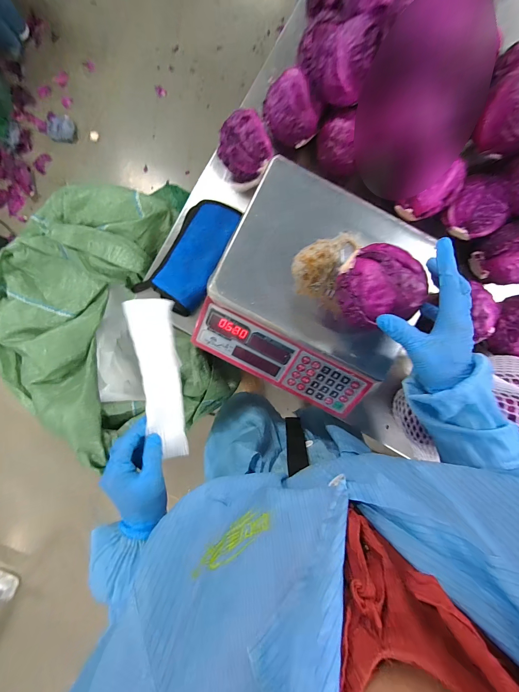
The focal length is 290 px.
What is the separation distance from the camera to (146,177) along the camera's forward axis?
1240 millimetres

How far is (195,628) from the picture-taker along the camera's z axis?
0.626 ft

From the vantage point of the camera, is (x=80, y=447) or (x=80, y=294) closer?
(x=80, y=447)

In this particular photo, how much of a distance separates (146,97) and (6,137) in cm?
60.0

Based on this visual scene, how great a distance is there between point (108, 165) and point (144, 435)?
1.346m

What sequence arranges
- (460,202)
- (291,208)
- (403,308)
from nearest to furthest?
(403,308), (291,208), (460,202)

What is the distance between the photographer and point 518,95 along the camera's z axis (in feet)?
1.222

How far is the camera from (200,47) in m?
1.175

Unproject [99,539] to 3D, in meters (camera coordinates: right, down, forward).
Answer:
(-0.191, 0.230, 0.346)

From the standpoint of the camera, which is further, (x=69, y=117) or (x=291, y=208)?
(x=69, y=117)

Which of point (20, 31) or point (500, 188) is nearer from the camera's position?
point (500, 188)

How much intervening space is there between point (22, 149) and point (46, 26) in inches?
19.40

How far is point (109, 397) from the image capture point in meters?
0.779

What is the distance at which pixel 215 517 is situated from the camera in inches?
11.63

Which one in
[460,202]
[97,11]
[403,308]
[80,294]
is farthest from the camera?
[97,11]

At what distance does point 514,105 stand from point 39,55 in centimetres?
172.8

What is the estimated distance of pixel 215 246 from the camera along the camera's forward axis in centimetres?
50.4

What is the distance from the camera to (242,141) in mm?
438

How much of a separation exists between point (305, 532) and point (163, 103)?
1587 mm

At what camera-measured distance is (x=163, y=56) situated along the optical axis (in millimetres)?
1188

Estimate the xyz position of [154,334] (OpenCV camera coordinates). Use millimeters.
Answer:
(-142, -15, 393)

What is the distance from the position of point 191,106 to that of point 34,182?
2.417 feet

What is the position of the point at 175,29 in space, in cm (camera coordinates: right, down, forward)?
(-34.1, -128.2, 117.1)
